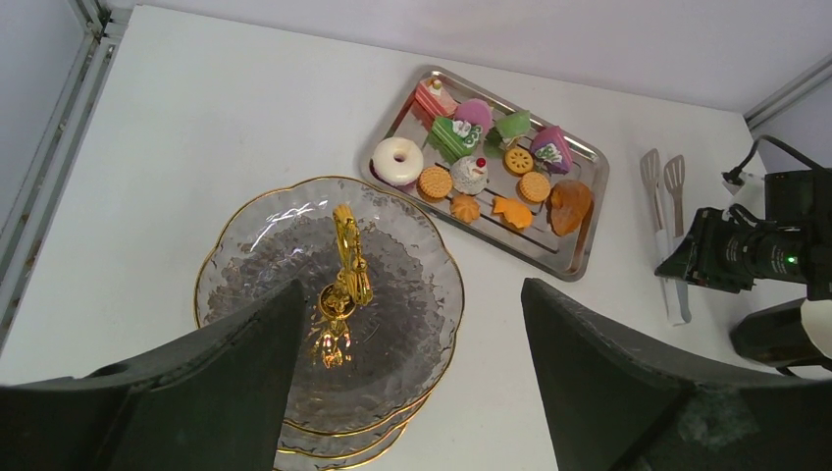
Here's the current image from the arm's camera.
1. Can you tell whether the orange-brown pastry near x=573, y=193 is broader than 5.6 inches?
Nope.
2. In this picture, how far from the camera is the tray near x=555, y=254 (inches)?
Approximately 23.7 inches.
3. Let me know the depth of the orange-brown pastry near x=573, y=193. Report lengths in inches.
Approximately 24.6 inches.
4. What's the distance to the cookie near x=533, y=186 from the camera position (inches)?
Approximately 24.7 inches.
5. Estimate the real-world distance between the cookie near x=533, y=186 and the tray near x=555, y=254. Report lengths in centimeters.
Approximately 10.6 centimeters.
